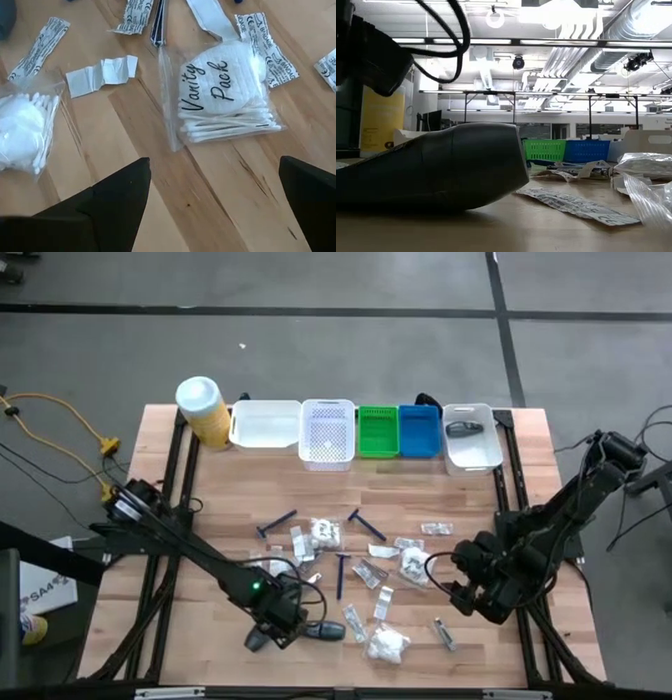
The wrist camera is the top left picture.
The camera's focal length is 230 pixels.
Q1. how far do the fingers have to go forward to get to the cotton sachet at [11, 133]
Tell me briefly.
A1. Close to 9.4cm.

Q2. How far must the arm move sideways so the gripper is aligned with the cotton sachet at [11, 133]? Tell me briefly.
A2. 18.1cm to the left or so.

